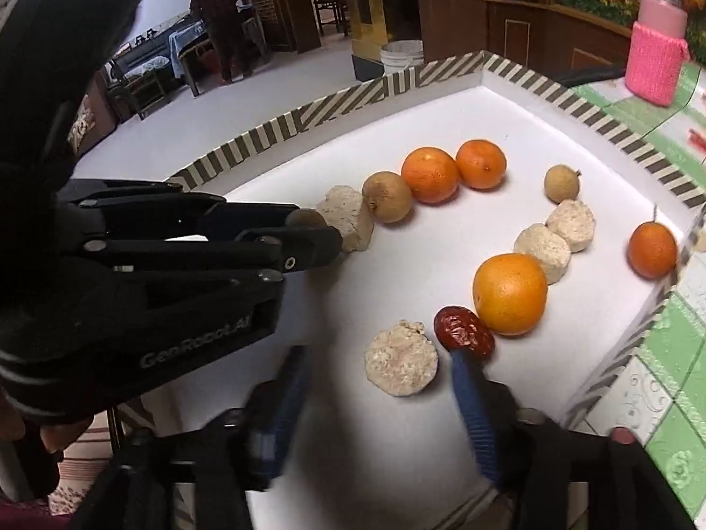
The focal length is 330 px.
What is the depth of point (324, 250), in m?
0.15
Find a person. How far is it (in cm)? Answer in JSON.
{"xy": [217, 16], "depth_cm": 216.6}
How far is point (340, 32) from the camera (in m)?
3.39
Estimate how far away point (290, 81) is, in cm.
241.8
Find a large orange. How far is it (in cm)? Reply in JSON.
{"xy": [511, 294], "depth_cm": 12.1}
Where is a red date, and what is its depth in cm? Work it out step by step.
Location: (465, 332)
Edges: (433, 322), (494, 340)
Size in pixels = sqrt((494 - 433)^2 + (340 - 322)^2) = 64 px
Actual size ≈ 2.6 cm
Depth = focal length * actual size / size in pixels = 330 * 2.6 / 64 = 13.4 cm
